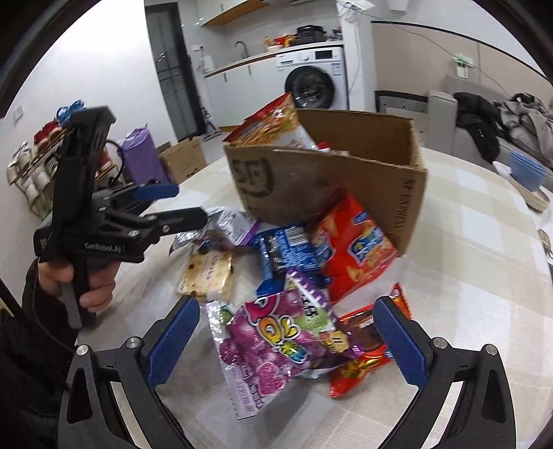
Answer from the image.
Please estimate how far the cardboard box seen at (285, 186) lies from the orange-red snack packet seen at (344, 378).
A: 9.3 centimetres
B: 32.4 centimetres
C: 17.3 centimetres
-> C
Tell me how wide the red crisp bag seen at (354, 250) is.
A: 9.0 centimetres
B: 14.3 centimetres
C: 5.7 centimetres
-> C
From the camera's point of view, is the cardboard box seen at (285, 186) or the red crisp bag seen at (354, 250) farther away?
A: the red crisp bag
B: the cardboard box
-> B
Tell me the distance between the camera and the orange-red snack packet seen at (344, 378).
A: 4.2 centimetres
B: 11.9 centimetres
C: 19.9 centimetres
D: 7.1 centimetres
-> B
